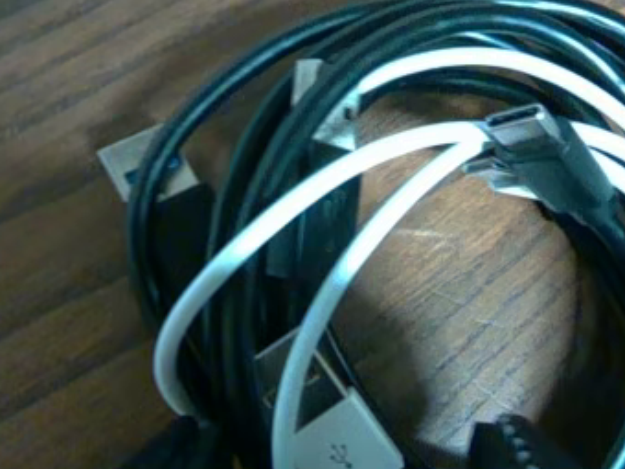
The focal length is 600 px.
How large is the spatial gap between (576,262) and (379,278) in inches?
1.65

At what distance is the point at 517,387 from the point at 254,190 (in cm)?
6.5

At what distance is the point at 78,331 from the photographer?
0.343ft

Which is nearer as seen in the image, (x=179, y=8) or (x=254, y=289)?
(x=254, y=289)

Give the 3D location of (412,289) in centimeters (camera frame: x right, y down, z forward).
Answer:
(1.9, 1.1, 11.4)

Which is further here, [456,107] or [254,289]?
[456,107]

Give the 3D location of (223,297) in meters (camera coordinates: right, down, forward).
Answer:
(-0.013, 0.009, 0.086)

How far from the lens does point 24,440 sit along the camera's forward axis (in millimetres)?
101

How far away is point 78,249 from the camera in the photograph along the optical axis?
107 millimetres

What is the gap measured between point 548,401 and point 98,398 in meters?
0.08

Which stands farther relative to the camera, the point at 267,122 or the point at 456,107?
the point at 456,107

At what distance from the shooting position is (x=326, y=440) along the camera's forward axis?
83 millimetres

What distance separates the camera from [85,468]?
0.10 metres

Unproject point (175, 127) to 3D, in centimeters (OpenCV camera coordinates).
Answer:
(-2.3, -1.8, 10.3)

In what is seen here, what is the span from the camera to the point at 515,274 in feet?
0.38

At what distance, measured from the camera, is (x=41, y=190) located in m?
0.11

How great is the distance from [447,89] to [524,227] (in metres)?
0.03

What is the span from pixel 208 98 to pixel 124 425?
0.06 meters

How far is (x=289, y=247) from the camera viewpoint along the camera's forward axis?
0.09 metres

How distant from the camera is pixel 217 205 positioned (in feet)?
0.32

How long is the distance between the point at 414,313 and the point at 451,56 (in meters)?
0.05
